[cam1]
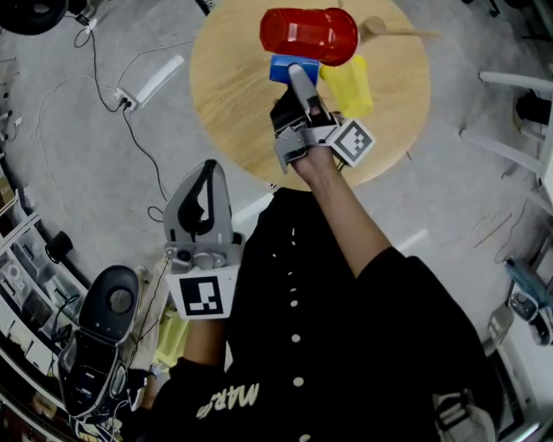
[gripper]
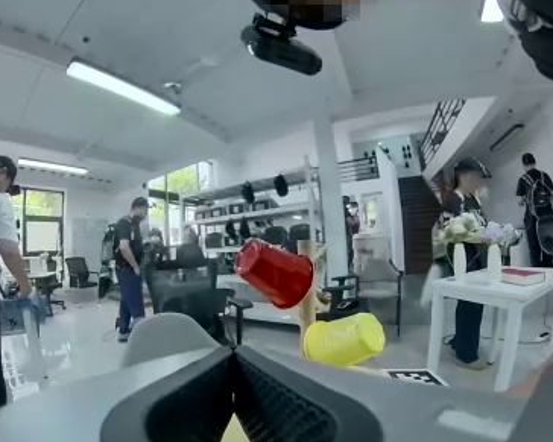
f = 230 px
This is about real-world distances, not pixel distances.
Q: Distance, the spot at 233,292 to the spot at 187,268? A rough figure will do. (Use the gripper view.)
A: about 0.9 m
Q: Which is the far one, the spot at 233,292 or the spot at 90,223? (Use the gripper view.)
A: the spot at 90,223
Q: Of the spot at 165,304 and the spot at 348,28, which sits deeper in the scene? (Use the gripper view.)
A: the spot at 348,28
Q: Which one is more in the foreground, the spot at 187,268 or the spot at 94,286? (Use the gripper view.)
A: the spot at 187,268
